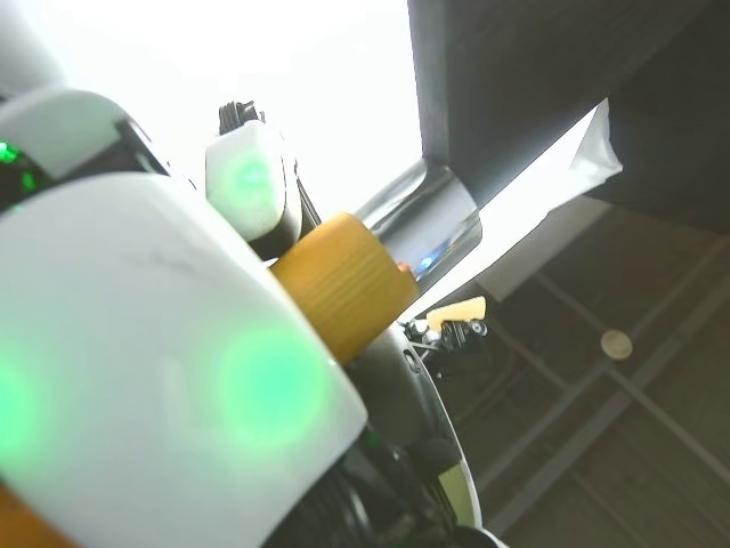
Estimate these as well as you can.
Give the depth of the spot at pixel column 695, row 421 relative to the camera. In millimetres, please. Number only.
2139
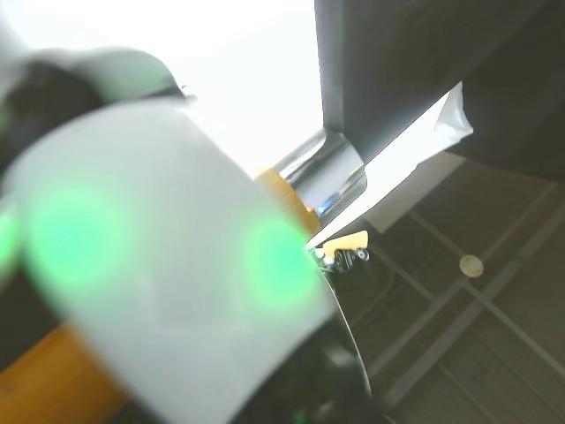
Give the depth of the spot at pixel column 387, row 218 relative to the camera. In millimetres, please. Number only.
2195
